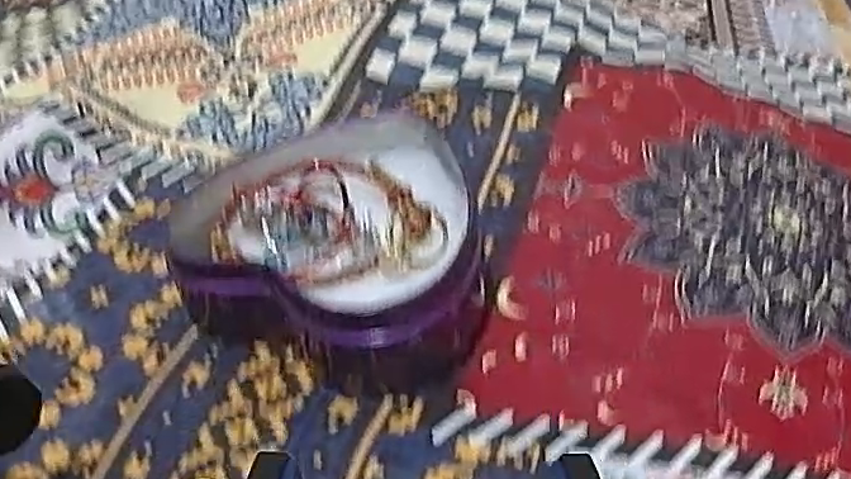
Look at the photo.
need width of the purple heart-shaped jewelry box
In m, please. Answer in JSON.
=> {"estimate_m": 0.091}
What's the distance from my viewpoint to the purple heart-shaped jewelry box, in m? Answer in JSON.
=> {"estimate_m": 0.201}
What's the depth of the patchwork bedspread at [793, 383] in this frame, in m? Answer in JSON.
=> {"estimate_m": 0.202}
